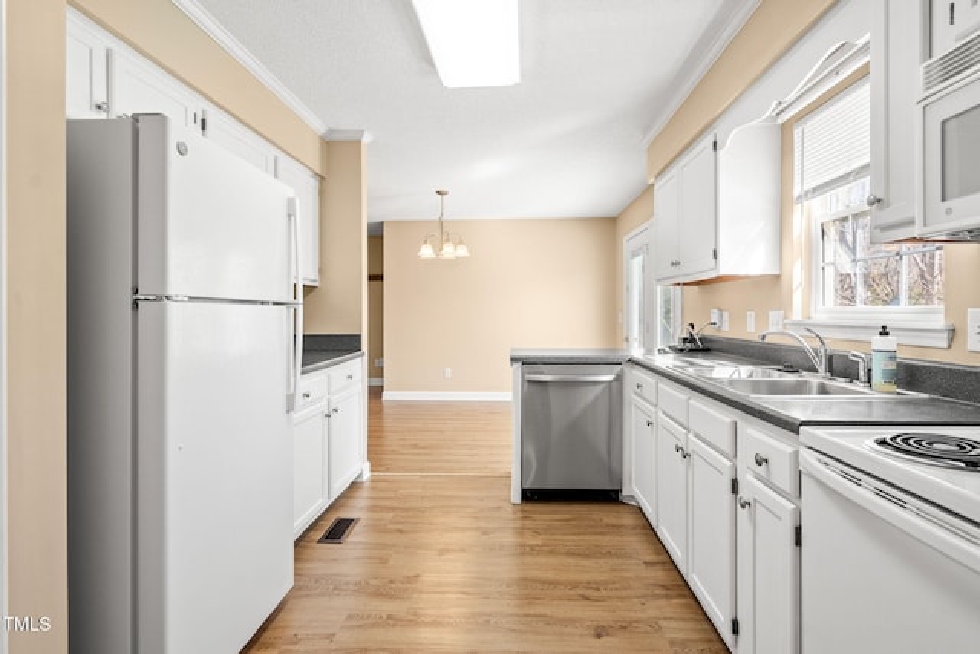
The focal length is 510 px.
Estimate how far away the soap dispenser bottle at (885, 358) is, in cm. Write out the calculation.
Edge pixels: (884, 325), (883, 391)
Actual span ~ 20.3 cm
Apparent span = sqrt((884 - 883)**2 + (391 - 325)**2) = 66 px
Depth = focal length * actual span / apparent span = 510 * 20.3 / 66 = 156.9 cm
